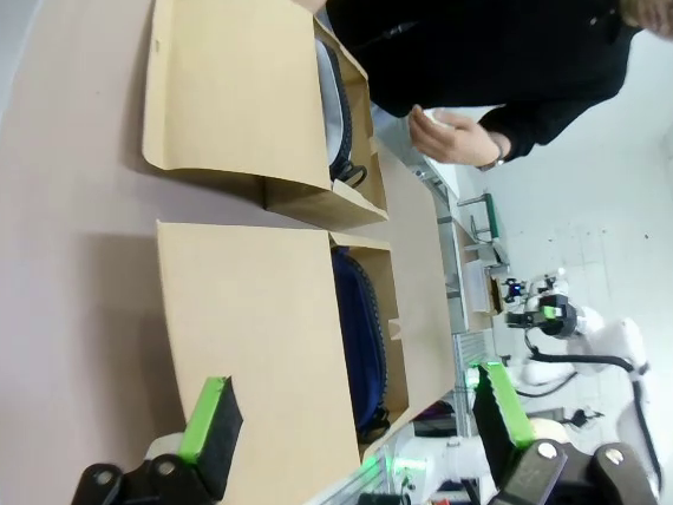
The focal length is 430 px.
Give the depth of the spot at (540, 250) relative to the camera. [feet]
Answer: 11.6
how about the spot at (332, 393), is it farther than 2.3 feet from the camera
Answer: No.
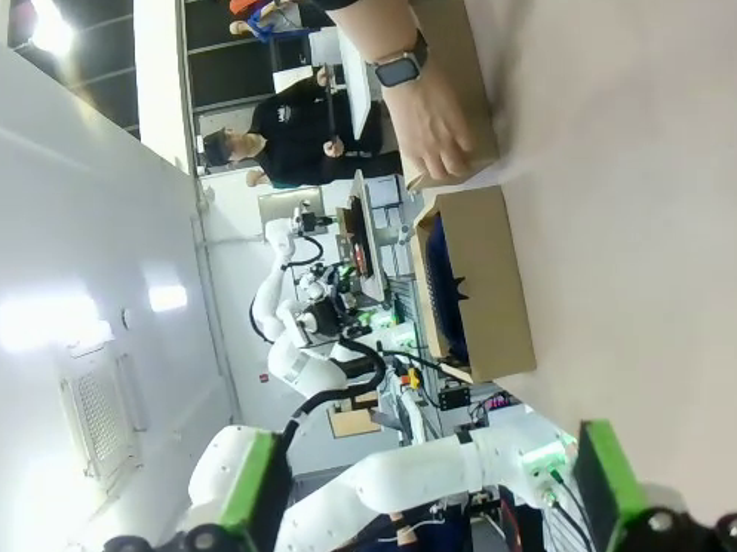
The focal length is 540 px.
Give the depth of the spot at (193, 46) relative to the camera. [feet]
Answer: 19.0
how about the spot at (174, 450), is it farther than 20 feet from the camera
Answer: No.
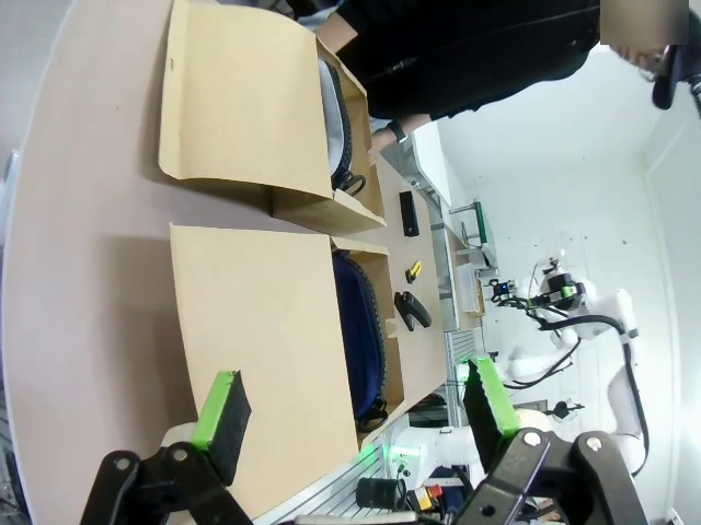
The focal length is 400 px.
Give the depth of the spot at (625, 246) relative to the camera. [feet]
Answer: 10.4
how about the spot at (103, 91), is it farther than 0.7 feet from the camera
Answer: Yes.
